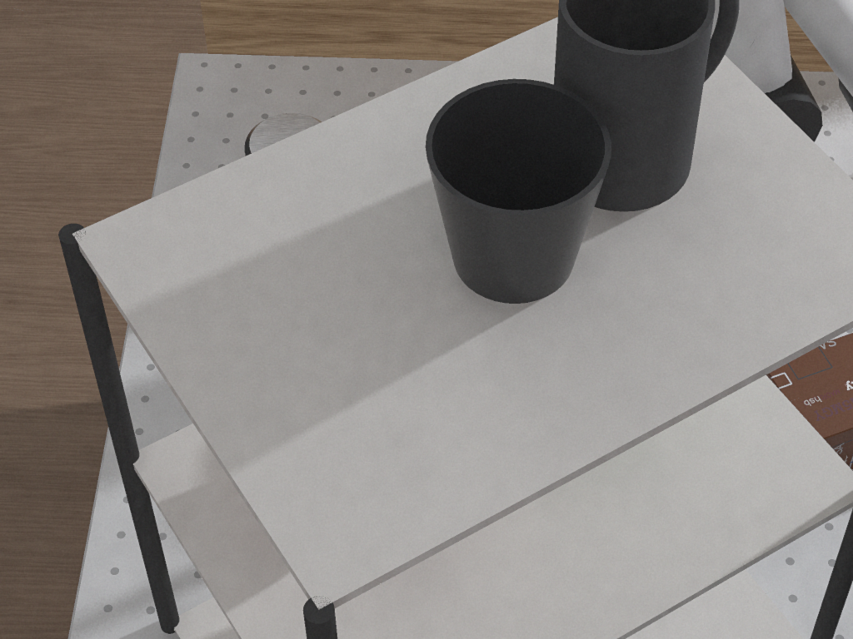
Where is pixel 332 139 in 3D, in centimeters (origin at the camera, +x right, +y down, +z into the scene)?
(-4.9, -9.3, 95.7)

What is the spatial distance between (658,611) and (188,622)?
1.202ft

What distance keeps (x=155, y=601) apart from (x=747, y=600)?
1.296ft

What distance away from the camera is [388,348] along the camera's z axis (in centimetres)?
87.4

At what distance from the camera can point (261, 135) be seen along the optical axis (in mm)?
1351

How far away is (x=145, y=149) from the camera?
2505mm

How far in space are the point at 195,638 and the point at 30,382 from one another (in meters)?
1.10

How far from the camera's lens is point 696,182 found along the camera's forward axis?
93.6 cm

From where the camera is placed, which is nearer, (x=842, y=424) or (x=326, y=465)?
(x=326, y=465)

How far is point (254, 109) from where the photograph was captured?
60.46 inches

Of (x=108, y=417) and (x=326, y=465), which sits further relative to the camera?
(x=108, y=417)

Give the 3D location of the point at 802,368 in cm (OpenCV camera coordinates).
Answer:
(26.2, 3.4, 128.7)

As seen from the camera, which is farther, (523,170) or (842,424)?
(842,424)

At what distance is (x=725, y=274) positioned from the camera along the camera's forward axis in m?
0.90

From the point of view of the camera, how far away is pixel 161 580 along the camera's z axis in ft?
3.88

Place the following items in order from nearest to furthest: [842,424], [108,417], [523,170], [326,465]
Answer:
1. [326,465]
2. [523,170]
3. [108,417]
4. [842,424]

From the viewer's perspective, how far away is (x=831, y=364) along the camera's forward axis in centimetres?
128.9

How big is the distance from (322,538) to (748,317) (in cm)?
23.4

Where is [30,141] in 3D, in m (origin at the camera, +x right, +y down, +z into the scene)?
(-0.540, -0.244, 2.516)

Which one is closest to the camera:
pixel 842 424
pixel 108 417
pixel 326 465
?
pixel 326 465

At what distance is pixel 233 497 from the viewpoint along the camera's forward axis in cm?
106.1

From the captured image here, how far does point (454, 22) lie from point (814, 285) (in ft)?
2.96

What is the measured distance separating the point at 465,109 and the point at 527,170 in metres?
0.05
